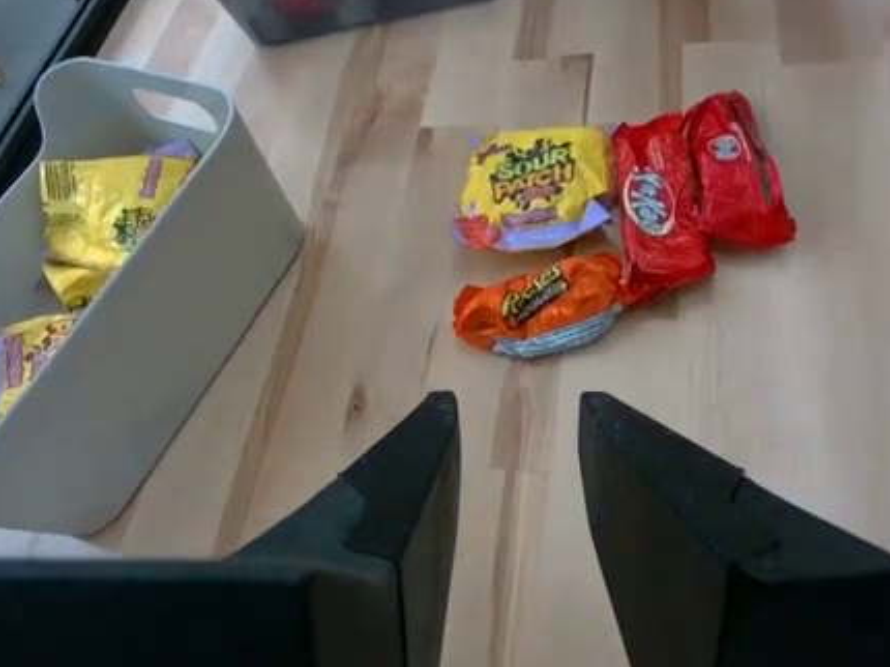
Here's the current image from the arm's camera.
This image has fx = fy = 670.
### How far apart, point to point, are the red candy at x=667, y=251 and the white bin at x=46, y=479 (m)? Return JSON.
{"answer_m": 0.250}

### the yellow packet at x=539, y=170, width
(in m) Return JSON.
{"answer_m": 0.066}

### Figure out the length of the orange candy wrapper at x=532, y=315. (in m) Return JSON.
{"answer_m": 0.066}

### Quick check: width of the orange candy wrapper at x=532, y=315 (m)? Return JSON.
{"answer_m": 0.032}

